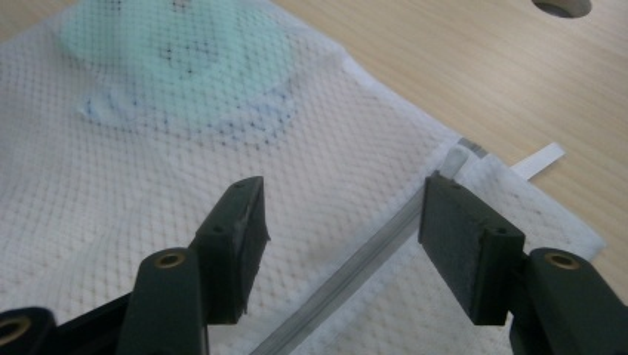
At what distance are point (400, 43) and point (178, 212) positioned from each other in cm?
20.3

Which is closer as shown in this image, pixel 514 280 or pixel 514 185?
pixel 514 280

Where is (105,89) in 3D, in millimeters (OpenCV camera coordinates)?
(-148, -62, 228)

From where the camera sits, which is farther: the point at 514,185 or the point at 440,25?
the point at 440,25

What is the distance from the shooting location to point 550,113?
0.711ft

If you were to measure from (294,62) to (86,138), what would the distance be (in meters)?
0.15

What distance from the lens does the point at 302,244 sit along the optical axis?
176 millimetres

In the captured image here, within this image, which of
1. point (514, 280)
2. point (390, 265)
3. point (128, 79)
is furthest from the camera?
point (128, 79)

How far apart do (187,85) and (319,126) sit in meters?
0.09

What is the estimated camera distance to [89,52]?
0.801 feet

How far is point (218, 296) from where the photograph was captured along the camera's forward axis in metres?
0.07

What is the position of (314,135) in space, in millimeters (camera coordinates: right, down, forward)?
(1, -27, 209)

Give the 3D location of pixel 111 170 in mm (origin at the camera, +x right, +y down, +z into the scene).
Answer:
(-127, -4, 201)

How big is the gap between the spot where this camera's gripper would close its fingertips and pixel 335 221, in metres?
0.07

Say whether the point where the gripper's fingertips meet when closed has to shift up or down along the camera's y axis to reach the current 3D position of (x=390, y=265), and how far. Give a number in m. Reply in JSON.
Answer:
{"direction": "down", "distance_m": 0.040}

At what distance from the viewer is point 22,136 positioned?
0.22m

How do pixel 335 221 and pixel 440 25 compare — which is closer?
pixel 335 221

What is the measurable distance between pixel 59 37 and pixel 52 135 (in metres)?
0.10

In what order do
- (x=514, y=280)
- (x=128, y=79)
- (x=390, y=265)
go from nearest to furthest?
(x=514, y=280)
(x=390, y=265)
(x=128, y=79)

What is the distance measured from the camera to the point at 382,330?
156mm

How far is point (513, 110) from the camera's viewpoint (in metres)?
0.22

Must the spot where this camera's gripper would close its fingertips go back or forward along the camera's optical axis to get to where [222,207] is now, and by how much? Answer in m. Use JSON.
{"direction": "back", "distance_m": 0.029}

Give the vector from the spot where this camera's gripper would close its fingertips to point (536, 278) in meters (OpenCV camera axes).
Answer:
(0.034, 0.013, -0.051)

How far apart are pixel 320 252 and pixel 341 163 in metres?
0.06

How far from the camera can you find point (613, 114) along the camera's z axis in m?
0.21

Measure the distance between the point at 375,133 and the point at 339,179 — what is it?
0.04 metres

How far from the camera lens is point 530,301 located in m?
0.06
